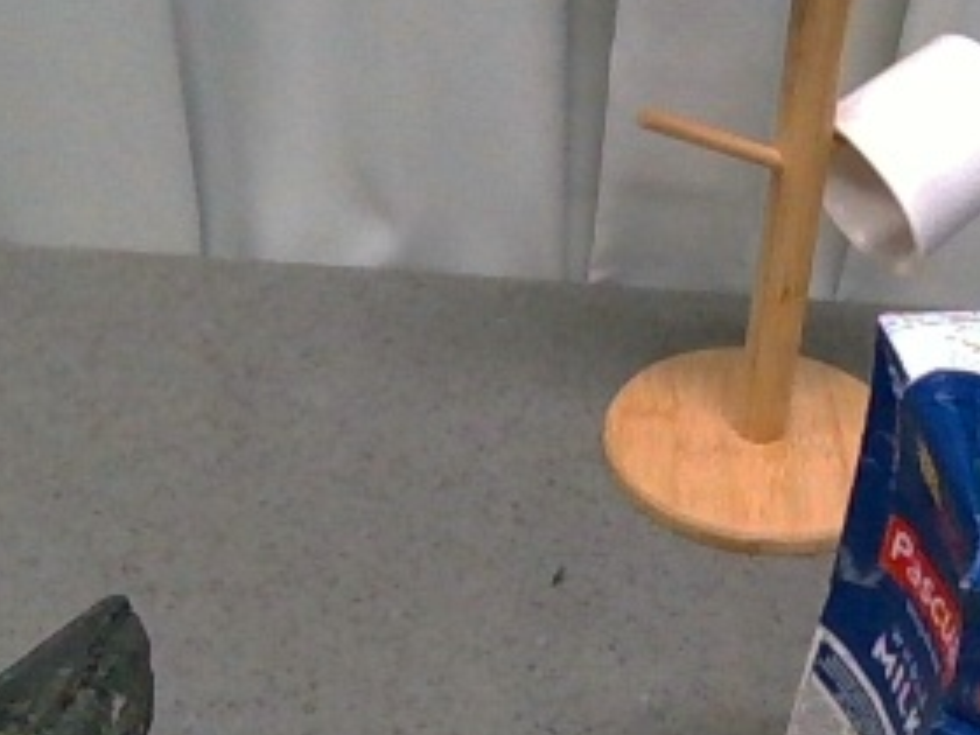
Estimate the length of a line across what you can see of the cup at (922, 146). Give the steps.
Actual size ≈ 6.2 cm
Edge pixels: (870, 82), (976, 212)
Size in the image = √((976 − 870)² + (212 − 82)²) = 168 px
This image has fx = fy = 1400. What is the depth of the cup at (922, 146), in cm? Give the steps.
Distance from the camera = focal length × actual size / size in the image = 1400 × 6.2 / 168 = 51.7 cm
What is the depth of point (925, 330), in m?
0.291
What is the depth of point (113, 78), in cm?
66.5
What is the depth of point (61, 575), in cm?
50.9
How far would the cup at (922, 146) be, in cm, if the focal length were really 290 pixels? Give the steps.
Distance from the camera = focal length × actual size / size in the image = 290 × 6.2 / 168 = 10.7 cm
